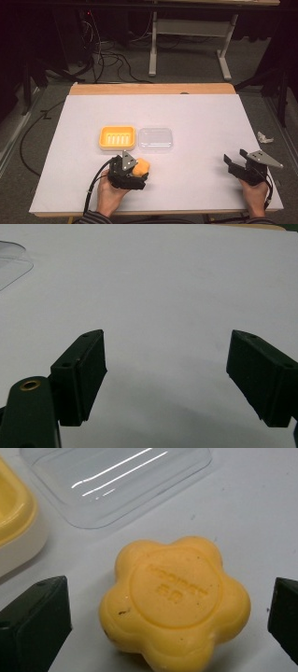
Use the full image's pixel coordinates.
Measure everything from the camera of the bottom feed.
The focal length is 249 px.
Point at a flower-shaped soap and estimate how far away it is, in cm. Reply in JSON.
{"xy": [176, 605], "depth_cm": 9.7}
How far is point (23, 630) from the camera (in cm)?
6.4
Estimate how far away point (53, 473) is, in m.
0.19
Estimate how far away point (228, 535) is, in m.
0.16
